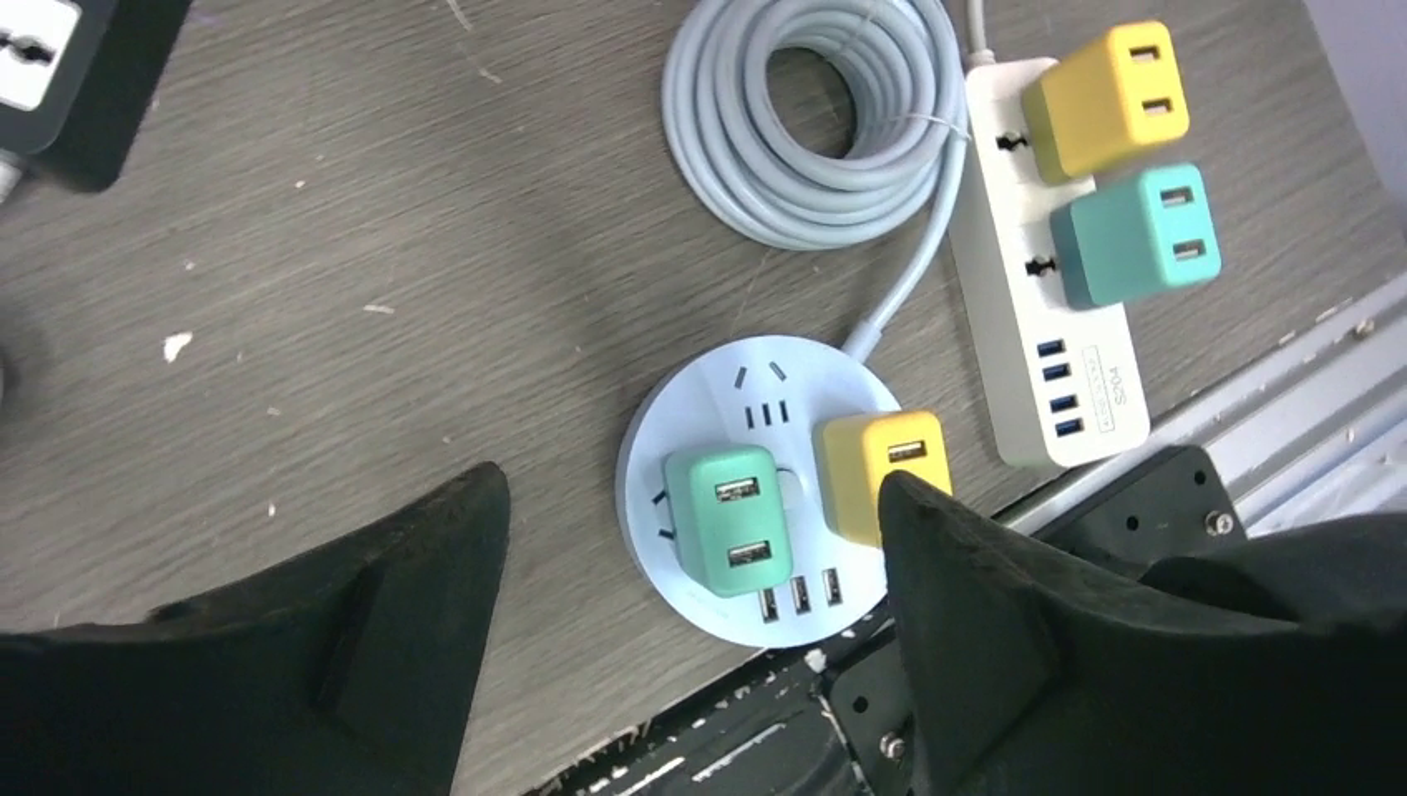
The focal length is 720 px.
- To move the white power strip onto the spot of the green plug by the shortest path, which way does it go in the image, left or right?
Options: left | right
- left
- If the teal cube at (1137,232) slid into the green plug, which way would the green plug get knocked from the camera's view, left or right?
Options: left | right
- left
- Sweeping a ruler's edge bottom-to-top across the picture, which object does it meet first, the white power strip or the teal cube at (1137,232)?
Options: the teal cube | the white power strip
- the white power strip
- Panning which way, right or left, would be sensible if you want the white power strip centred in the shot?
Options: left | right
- right
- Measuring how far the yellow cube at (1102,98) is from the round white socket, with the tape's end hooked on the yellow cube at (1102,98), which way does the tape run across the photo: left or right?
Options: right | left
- left
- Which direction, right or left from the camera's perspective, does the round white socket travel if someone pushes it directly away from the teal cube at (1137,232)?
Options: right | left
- left
